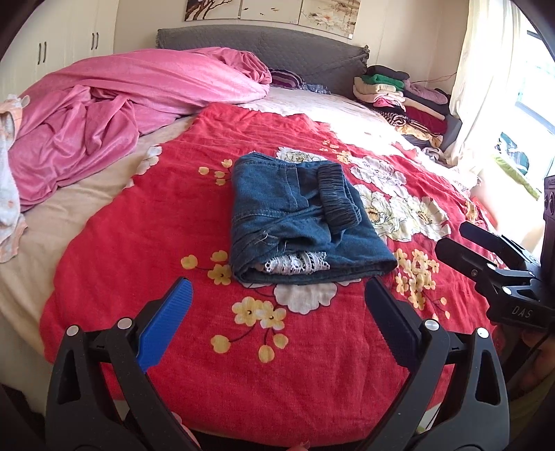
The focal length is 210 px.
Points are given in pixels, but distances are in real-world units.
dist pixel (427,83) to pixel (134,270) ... 2814 mm
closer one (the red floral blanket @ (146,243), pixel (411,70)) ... the red floral blanket @ (146,243)
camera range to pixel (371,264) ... 219 mm
